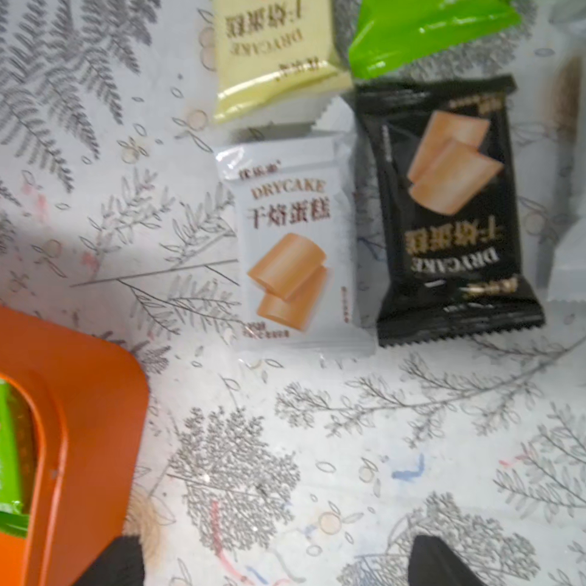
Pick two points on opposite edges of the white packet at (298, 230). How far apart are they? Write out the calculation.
Physical size ≈ 4.3 cm
Opposite edges: (238, 236), (354, 226)
Size in the image = √((354 − 238)² + (236 − 226)²) = 116 px
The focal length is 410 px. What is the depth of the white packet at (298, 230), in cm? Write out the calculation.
Depth = focal length × physical size ÷ size in the image = 410 × 4.3 ÷ 116 = 15.2 cm
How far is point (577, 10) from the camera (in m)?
0.14
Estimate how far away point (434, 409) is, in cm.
16.0
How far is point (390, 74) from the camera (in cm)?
15.4
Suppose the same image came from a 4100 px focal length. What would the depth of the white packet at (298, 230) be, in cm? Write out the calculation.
Depth = focal length × physical size ÷ size in the image = 4100 × 4.3 ÷ 116 = 152.0 cm
